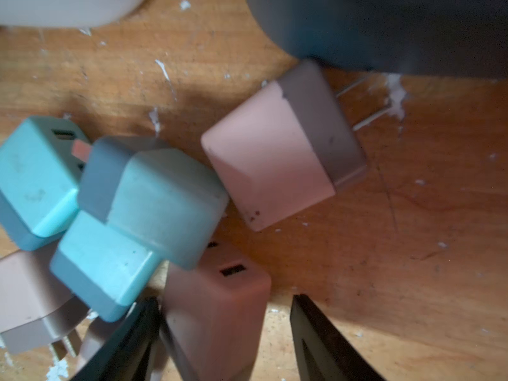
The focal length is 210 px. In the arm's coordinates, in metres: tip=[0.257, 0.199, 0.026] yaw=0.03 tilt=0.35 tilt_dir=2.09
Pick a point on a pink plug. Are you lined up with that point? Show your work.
Pink plug: pixel (216, 313)
Spot straight below the gripper: (226, 307)
Gap right in the image ≈ 0.000 m
Gap up in the image ≈ 0.014 m (measured in the arm's xy plane; from this camera angle, the point appears below the landing spot)
Image right, in the arm's axes = (cos(yaw), sin(yaw)) = (cos(0.03), sin(0.03)) = (1.000, 0.030)
Image up, in the arm's axes = (-sin(yaw), cos(yaw)) = (-0.030, 1.000)
Move = gap right * image right + gap up * image up = 0.000 * (1.000, 0.030) + 0.014 * (-0.030, 1.000) = (0.000, 0.014) m
Target = tip + move = (0.257, 0.199) + (0.000, 0.014) = (0.257, 0.213) m
Distance to move = sqrt(0.000^2 + 0.014^2) = 0.014 m
Lined up (within 0.02 m)? 0.014 < 0.02, so yes
